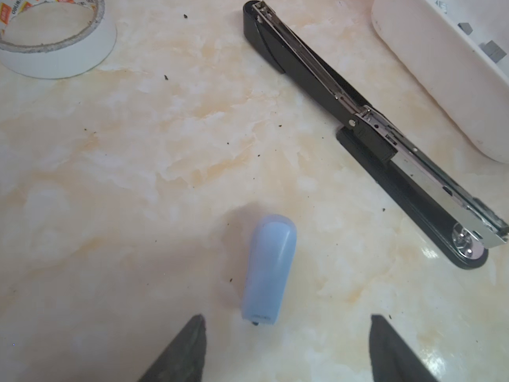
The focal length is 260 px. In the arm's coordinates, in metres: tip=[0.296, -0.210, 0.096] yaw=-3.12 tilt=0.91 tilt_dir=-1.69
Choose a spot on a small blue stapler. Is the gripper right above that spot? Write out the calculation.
Small blue stapler: pixel (269, 270)
Spot straight below the gripper: (263, 324)
Error right in the image ≈ 0.002 m
Error up in the image ≈ 0.026 m
Image right, in the arm's axes = (cos(yaw), sin(yaw)) = (cos(-3.12), sin(-3.12)) = (-1.000, -0.022)
Image up, in the arm's axes = (-sin(yaw), cos(yaw)) = (0.022, -1.000)
Move = error right × image right + error up × image up = 0.002 × (-1.000, -0.022) + 0.026 × (0.022, -1.000) = (-0.001, -0.026) m
Goal = tip + move = (0.296, -0.210) + (-0.001, -0.026) = (0.295, -0.236) m
Distance to move = √((-0.001)² + (-0.026)²) = 0.026 m
Lined up (within 0.02 m)? 0.026 ≥ 0.02, so no
